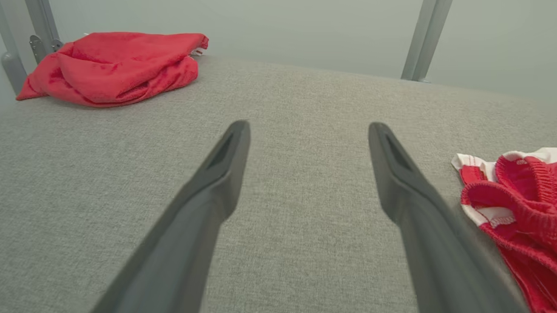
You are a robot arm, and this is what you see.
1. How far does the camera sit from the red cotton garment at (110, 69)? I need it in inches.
13.5 in
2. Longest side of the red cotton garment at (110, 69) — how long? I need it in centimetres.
19.1 cm
